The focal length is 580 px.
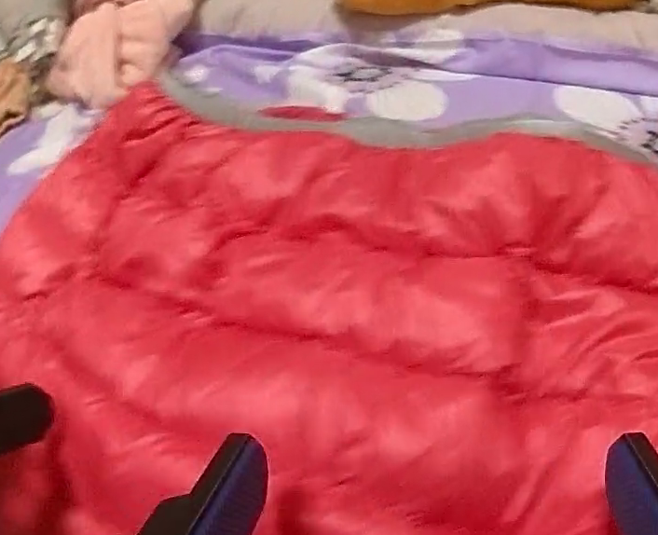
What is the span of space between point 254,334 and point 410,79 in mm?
413

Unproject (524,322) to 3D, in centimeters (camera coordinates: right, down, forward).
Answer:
(5.4, 1.5, 15.3)

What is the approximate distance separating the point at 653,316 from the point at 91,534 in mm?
184

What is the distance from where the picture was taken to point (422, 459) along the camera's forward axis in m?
0.133

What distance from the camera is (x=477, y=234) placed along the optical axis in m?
0.170

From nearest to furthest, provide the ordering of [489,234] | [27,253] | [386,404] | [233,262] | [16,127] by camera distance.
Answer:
1. [386,404]
2. [489,234]
3. [233,262]
4. [27,253]
5. [16,127]

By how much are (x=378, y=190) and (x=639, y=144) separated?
0.285 metres

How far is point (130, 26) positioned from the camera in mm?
647

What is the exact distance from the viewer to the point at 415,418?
13.9 centimetres

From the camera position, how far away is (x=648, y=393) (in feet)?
0.443

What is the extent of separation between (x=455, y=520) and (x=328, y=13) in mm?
584

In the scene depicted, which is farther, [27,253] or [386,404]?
[27,253]

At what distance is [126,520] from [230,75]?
0.554m

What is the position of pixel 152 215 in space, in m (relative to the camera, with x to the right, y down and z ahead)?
(-0.073, -0.021, 0.227)

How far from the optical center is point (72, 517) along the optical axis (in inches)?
6.25

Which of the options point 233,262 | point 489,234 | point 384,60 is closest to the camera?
point 489,234

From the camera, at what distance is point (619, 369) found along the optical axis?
5.61 inches

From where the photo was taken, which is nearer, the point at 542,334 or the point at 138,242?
the point at 542,334

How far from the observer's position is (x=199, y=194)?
22.4 cm

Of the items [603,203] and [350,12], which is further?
[350,12]

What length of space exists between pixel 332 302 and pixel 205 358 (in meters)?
0.043

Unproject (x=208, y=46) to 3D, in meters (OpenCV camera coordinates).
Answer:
(-0.164, -0.282, 0.693)

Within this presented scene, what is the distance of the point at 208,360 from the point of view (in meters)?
0.170
